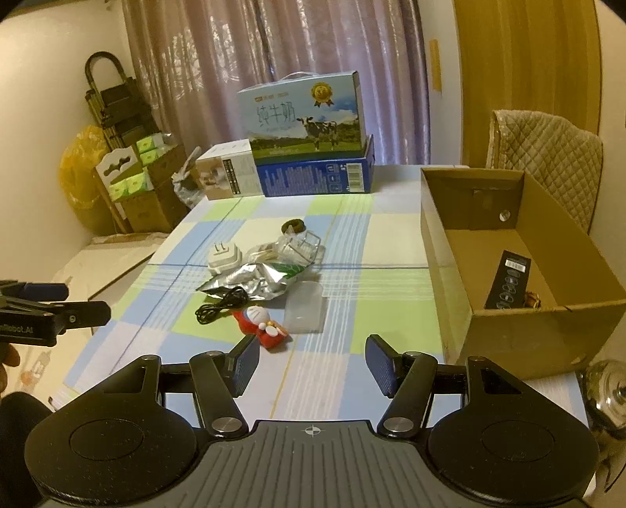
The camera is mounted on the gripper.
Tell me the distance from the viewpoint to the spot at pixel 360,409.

~297 mm

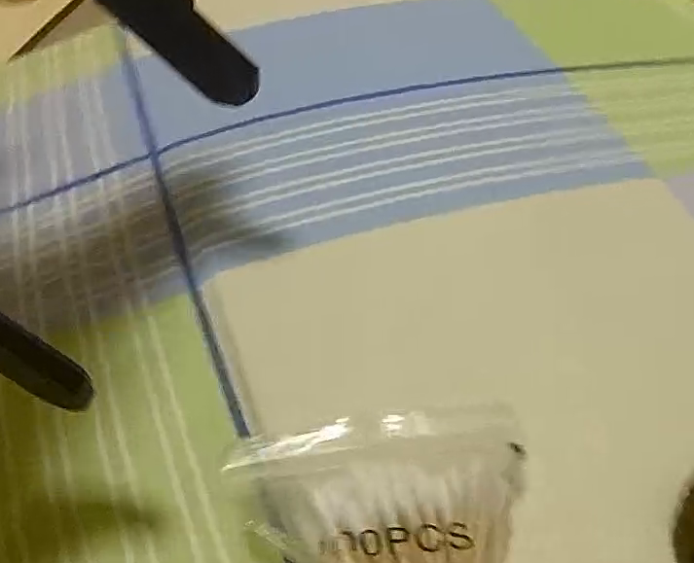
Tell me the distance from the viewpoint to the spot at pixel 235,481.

~172 mm

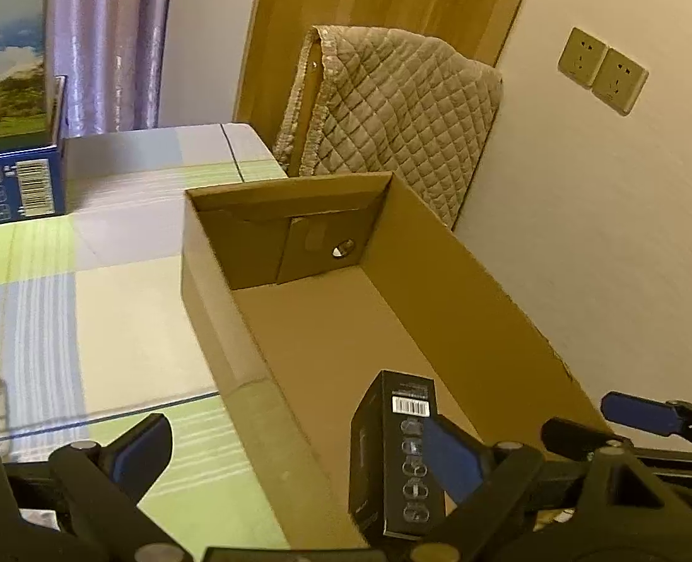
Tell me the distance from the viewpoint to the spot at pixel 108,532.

~59 mm

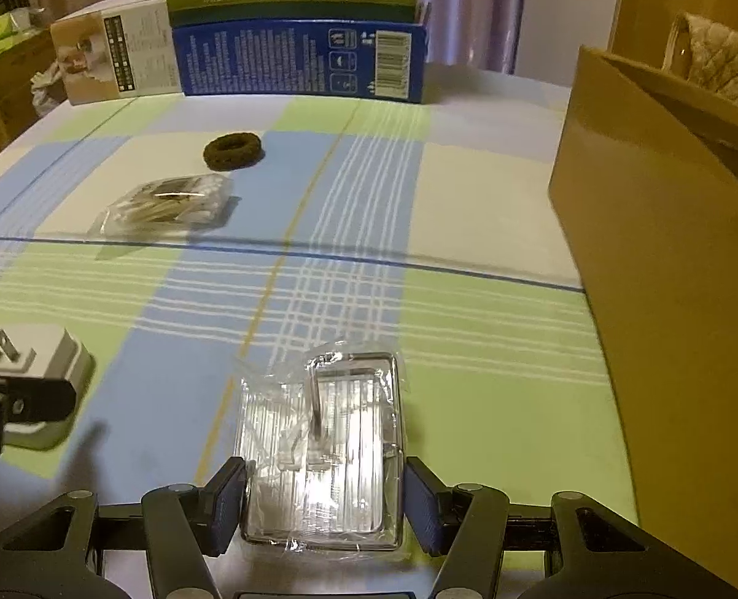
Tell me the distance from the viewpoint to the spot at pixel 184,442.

~183 mm

